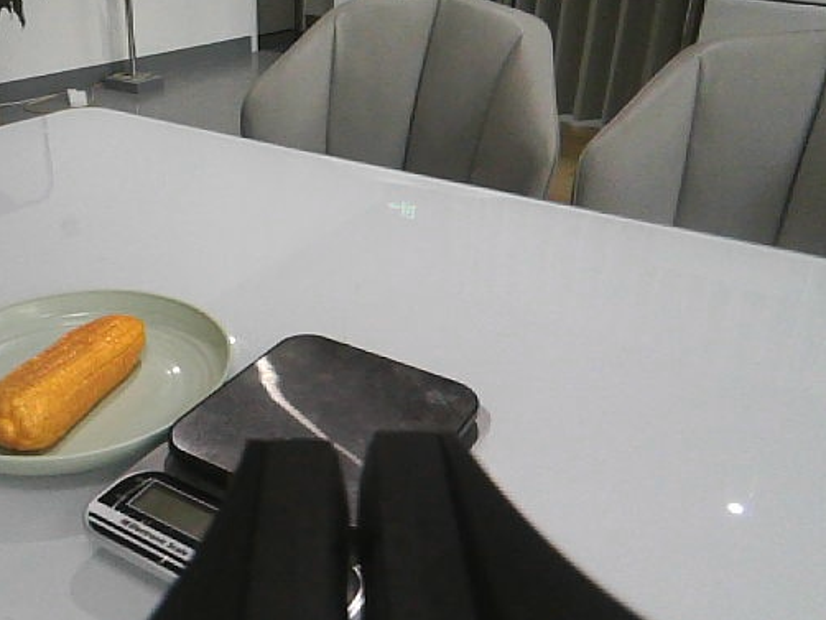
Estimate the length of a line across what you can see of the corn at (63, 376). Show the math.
Actual size: about 4.4 cm
Opposite edges: (44, 351), (88, 410)
Apparent size = sqrt((88 - 44)^2 + (410 - 351)^2) = 74 px
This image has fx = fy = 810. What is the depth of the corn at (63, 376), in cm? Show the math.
Depth = focal length * actual size / apparent size = 810 * 4.4 / 74 = 48.2 cm
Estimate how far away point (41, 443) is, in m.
0.453
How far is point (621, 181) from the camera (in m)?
1.056
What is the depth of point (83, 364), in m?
0.484
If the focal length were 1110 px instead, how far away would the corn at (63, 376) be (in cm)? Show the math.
Depth = focal length * actual size / apparent size = 1110 * 4.4 / 74 = 66.0 cm
